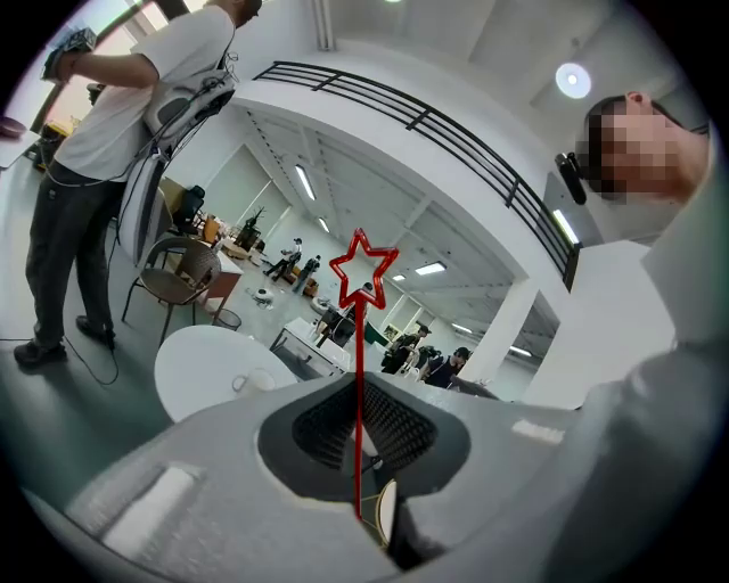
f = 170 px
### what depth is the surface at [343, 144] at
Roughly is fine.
~80 inches.

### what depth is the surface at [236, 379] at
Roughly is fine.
~17 inches.

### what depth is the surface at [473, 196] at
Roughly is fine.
~58 inches.

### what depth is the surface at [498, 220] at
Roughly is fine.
~58 inches.

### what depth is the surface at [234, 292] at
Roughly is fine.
~109 inches.

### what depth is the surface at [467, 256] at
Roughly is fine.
~100 inches.

